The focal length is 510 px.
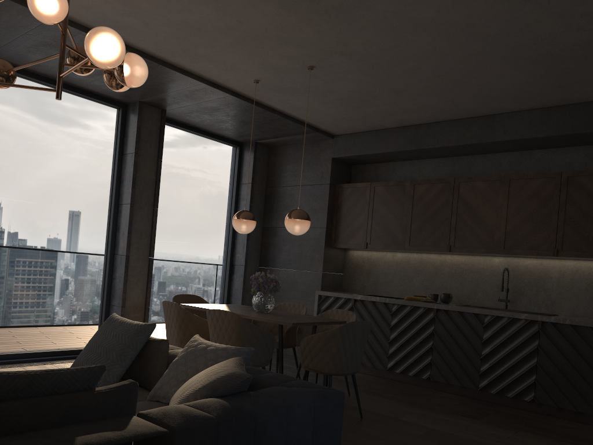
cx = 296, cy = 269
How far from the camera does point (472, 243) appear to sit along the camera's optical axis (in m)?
5.74

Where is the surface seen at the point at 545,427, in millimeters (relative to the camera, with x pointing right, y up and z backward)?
(2182, -1390, -4487)

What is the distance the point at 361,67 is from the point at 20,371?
3.88 meters

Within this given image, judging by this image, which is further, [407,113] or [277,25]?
[407,113]

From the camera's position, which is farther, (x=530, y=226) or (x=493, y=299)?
(x=493, y=299)

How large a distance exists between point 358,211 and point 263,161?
1.77 metres

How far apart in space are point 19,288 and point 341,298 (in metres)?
3.69

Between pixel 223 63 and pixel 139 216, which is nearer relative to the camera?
pixel 223 63

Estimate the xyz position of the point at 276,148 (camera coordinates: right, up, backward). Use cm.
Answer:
(-30, 179, -758)

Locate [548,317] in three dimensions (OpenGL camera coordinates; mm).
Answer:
(2445, -469, -4957)

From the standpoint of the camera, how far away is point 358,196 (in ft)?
22.2

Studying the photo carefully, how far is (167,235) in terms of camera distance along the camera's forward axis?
264 inches

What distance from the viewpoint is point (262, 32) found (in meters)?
4.08

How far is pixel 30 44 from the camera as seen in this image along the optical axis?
15.0 ft

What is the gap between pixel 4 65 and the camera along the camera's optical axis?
3.29 meters

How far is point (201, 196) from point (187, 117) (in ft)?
3.63

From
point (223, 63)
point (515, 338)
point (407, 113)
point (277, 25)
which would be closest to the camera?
point (277, 25)

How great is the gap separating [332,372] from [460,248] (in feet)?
8.55

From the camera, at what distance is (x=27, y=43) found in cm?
455

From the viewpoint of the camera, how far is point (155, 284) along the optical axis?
6.62m

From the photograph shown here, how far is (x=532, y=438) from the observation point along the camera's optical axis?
413 cm

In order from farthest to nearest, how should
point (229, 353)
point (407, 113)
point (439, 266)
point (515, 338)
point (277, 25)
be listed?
point (439, 266)
point (407, 113)
point (515, 338)
point (277, 25)
point (229, 353)

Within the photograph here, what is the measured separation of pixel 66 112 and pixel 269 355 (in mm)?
3628
